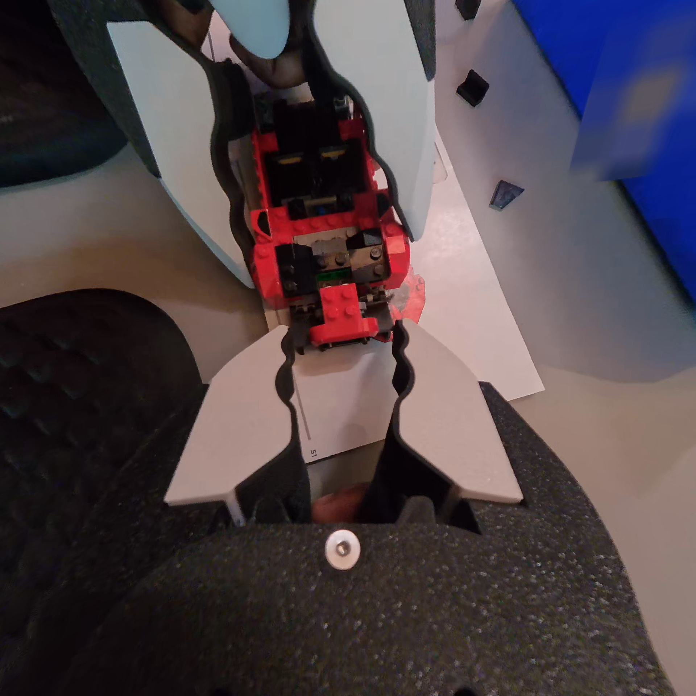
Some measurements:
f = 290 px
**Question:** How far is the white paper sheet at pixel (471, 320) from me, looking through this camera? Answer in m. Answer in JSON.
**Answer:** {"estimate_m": 0.159}

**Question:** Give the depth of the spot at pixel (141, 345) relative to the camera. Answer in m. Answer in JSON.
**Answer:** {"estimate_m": 0.131}

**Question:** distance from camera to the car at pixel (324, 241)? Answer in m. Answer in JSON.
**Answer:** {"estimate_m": 0.138}

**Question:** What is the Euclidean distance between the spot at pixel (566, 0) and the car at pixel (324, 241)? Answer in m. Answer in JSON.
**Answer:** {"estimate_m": 0.208}

